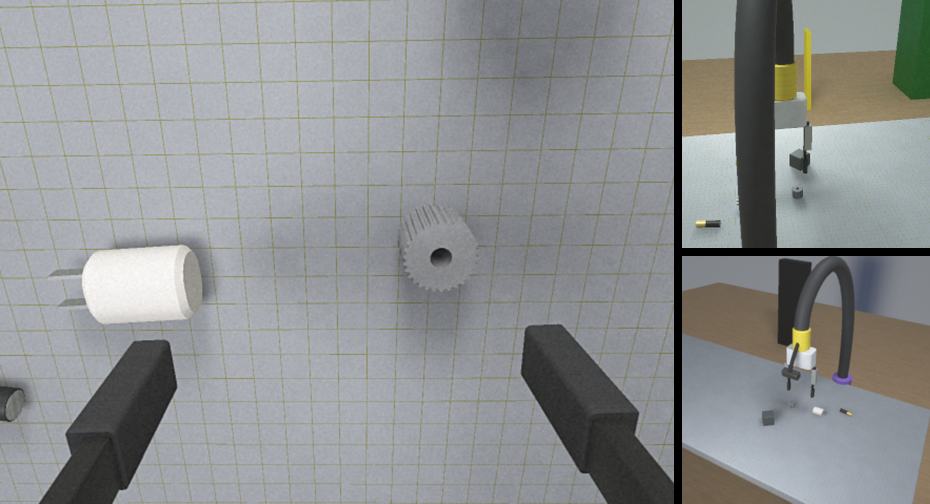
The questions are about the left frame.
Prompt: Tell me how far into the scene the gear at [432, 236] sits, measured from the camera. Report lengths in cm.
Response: 17.0 centimeters

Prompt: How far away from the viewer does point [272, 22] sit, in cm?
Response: 16.6 centimeters

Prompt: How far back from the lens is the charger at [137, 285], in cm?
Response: 17.8 centimeters

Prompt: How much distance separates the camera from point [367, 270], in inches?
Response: 7.9 inches

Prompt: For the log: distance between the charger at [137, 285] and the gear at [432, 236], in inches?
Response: 4.1 inches

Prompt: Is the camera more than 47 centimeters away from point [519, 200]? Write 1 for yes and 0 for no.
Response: 0

